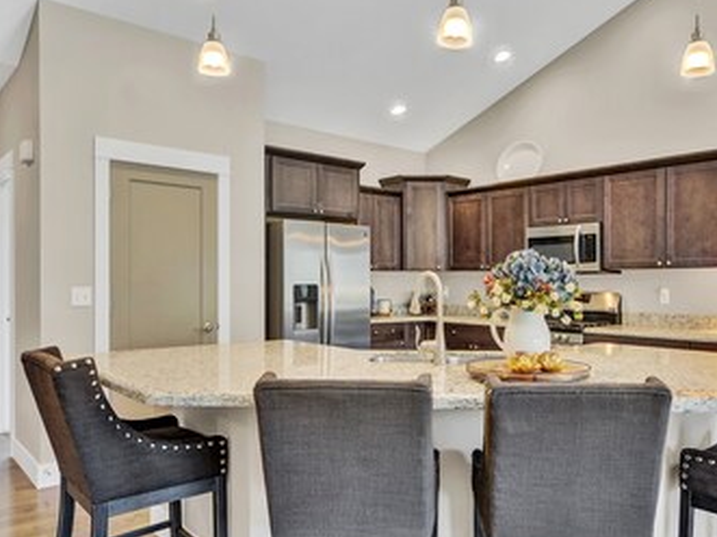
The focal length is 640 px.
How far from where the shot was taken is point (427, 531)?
1791mm

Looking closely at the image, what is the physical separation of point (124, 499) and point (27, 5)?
3377 millimetres

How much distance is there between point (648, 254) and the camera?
190 inches

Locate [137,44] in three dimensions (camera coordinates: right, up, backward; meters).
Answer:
(-1.44, 1.50, -4.60)

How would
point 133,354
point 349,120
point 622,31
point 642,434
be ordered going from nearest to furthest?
1. point 642,434
2. point 133,354
3. point 622,31
4. point 349,120

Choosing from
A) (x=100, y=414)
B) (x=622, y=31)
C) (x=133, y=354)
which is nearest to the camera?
(x=100, y=414)

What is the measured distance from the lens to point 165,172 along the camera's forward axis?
15.5 ft

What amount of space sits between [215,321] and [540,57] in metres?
3.72

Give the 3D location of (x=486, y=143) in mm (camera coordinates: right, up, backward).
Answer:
(1347, 1283, -6522)

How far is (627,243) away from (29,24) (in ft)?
14.8

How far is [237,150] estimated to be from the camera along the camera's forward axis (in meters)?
4.99

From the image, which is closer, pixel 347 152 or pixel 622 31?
pixel 622 31

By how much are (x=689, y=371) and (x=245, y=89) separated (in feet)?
12.7

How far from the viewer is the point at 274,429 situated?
5.91 feet

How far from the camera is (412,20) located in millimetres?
5031

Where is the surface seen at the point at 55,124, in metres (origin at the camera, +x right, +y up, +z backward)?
(-1.83, 0.88, -4.28)

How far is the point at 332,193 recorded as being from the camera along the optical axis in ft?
19.2

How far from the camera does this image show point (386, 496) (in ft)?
5.85

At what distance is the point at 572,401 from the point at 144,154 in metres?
3.71

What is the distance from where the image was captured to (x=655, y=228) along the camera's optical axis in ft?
15.7

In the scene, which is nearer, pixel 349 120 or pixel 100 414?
pixel 100 414

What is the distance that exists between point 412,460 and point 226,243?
3.43 m

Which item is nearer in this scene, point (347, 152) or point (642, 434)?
point (642, 434)
